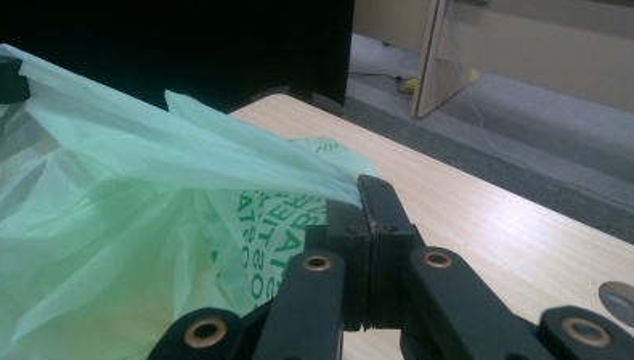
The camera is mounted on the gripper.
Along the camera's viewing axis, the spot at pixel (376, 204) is 4 in out.
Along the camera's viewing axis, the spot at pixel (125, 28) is 44 in out.
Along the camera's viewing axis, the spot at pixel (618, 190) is 54 in out.
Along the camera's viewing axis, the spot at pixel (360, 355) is 11 in out.
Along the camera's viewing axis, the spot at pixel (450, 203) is 16 in out.
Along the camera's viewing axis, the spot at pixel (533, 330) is 2 in out.
